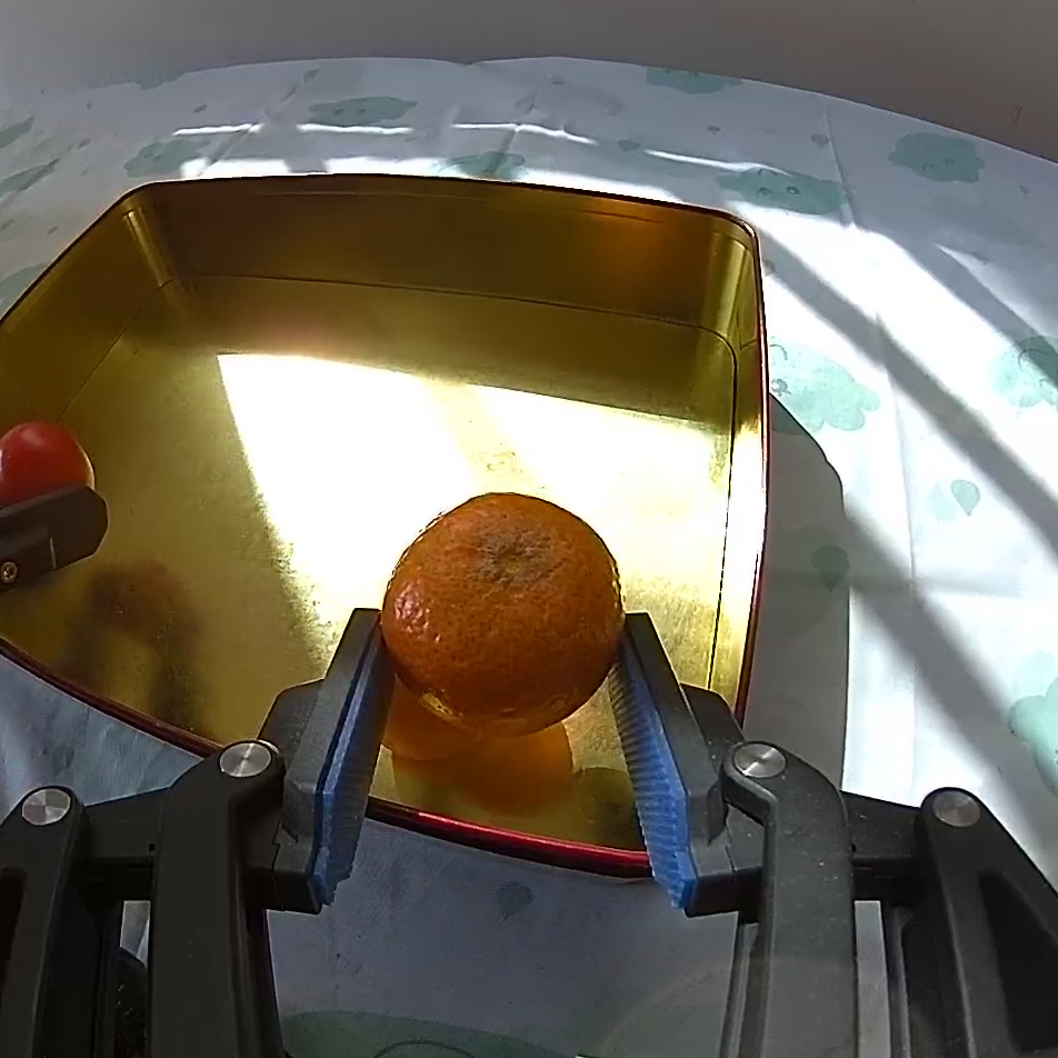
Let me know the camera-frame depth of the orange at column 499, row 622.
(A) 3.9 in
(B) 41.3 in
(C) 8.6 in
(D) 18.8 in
(A) 3.9 in

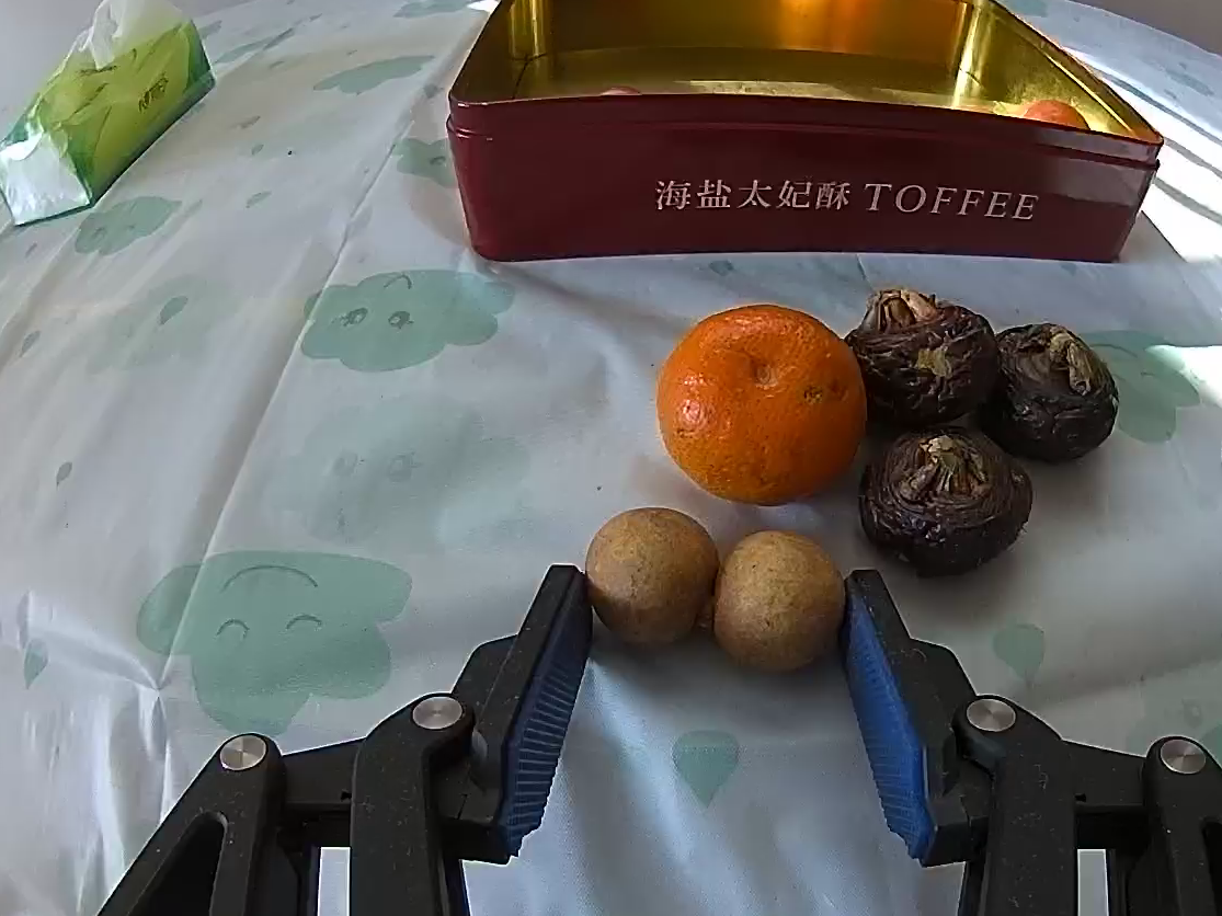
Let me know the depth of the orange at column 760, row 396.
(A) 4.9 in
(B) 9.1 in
(A) 4.9 in

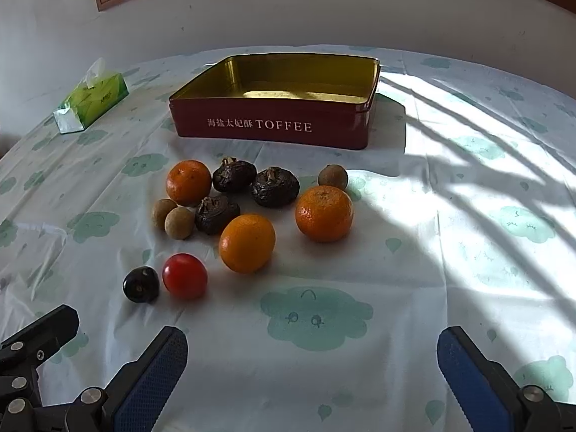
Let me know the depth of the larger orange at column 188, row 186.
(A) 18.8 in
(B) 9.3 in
(B) 9.3 in

